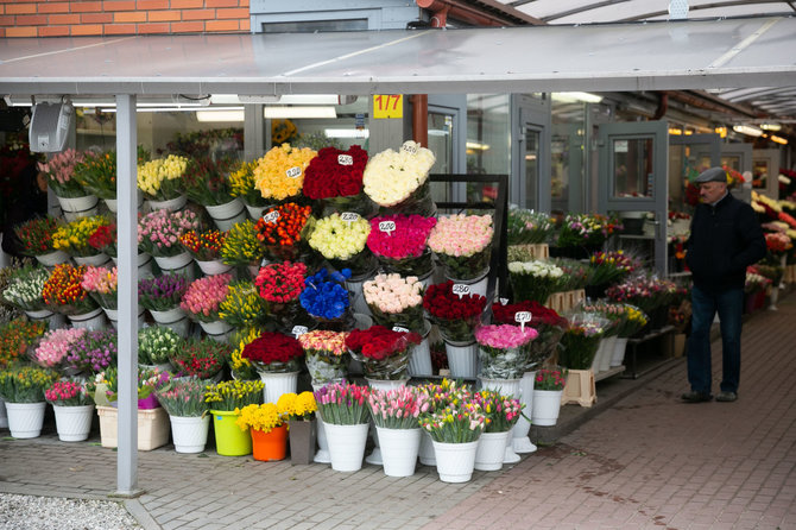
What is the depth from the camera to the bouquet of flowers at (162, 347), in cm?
775.4
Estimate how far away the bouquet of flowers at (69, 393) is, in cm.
761.7
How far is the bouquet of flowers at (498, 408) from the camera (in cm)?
666.4
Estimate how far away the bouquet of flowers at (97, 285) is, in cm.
794.9
